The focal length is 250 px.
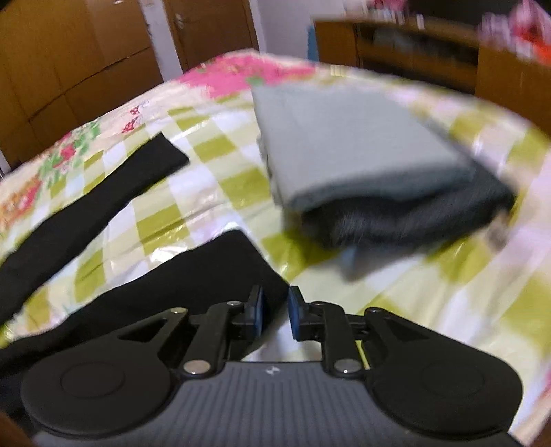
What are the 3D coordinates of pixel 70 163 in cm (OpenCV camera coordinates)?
(-49.8, -16.8, 47.8)

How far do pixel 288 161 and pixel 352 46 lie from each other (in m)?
1.249

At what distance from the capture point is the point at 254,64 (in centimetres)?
78.4

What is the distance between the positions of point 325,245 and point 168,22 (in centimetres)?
294.7

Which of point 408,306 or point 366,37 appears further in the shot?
point 366,37

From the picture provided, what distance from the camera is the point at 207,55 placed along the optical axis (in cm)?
227.5

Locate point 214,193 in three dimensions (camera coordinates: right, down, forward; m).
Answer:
(-0.068, -0.045, 0.302)

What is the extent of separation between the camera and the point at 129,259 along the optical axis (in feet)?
0.822

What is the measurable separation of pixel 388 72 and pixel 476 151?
1056 mm

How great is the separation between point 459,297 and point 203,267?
0.753 feet

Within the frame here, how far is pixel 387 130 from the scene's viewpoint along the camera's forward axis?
228 millimetres

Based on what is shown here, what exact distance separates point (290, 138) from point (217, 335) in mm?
196

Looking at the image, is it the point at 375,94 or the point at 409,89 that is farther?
the point at 409,89

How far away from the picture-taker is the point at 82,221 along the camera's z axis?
31.9cm

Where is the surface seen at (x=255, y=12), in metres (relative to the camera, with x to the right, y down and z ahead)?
(-0.181, -2.510, 2.141)

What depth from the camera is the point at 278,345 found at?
0.569 ft

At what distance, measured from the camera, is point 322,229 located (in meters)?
0.226

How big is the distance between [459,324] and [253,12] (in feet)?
10.786

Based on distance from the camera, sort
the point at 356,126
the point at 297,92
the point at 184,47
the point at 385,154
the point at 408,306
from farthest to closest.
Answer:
the point at 184,47
the point at 297,92
the point at 356,126
the point at 385,154
the point at 408,306

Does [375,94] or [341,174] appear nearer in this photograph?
[341,174]

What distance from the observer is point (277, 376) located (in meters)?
0.052

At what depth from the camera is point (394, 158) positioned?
195 mm

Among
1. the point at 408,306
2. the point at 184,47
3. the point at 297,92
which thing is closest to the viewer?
the point at 408,306
